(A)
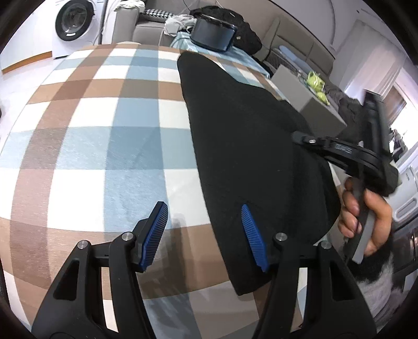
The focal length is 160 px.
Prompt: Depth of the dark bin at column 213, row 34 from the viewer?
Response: approx. 68.8 centimetres

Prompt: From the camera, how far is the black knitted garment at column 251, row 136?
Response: approx. 20.9 centimetres

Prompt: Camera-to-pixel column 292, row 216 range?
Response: approx. 16.1 centimetres

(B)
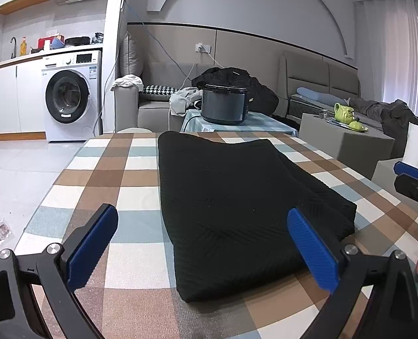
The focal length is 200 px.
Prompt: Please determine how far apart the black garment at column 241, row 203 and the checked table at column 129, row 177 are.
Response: approx. 21.2 centimetres

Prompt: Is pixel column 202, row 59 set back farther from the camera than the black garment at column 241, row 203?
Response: yep

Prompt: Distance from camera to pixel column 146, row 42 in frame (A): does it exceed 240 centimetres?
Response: nope

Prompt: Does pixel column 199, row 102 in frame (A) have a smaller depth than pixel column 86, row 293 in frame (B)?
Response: nope

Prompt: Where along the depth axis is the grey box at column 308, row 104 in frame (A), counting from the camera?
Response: approx. 60.2 centimetres

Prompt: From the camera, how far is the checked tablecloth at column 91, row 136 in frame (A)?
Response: approx. 16.2 centimetres

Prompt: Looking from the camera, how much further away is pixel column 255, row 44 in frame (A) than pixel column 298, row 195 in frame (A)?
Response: approx. 98.7 centimetres

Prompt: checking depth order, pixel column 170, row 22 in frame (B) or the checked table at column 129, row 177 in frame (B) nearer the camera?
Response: the checked table at column 129, row 177 in frame (B)

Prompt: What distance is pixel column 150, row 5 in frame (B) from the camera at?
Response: approx. 173.2 centimetres

